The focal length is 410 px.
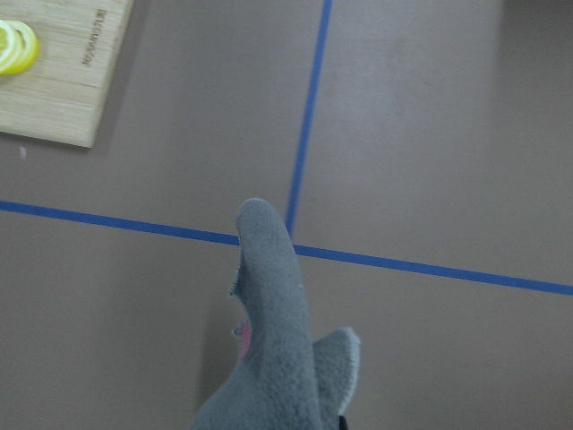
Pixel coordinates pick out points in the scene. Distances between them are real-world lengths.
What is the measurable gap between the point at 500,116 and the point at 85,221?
0.471m

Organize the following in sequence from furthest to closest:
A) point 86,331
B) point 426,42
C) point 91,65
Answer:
point 426,42, point 91,65, point 86,331

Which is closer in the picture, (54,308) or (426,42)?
(54,308)

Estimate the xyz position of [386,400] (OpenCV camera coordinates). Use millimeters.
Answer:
(100, 189, 418)

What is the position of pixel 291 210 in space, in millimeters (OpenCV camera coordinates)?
(4, -4, 445)

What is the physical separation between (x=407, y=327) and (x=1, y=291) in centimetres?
42.1

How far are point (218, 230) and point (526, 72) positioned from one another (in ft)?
1.304

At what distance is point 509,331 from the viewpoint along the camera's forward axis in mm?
432

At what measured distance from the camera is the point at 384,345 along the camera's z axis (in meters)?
0.426

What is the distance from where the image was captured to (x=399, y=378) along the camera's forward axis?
0.421 meters

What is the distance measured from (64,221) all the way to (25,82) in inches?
6.16

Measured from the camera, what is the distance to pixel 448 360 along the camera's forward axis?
426 mm

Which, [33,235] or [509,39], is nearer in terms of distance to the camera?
[33,235]

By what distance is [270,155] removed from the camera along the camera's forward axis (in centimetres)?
45.4

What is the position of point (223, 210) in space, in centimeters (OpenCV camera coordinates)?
(-6.9, -0.4, 44.3)

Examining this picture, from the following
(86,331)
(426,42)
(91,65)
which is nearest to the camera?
(86,331)

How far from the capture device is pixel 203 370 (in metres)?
0.417

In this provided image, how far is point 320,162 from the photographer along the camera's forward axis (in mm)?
455

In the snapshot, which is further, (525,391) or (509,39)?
(509,39)

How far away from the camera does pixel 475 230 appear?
44.7 centimetres

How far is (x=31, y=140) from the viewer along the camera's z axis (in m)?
0.450

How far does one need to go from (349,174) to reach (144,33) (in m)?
0.283

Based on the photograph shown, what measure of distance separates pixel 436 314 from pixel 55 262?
15.76 inches
